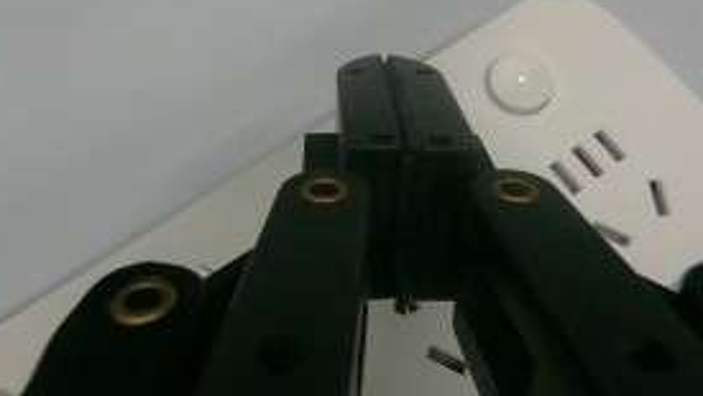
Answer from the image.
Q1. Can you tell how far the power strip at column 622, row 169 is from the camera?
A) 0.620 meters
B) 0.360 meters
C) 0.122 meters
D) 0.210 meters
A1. C) 0.122 meters

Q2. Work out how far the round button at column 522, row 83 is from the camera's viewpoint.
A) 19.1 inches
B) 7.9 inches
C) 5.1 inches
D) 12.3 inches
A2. C) 5.1 inches

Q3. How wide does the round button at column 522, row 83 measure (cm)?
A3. 1.6 centimeters.

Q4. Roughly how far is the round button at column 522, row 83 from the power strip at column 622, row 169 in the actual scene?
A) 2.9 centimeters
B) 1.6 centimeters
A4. A) 2.9 centimeters

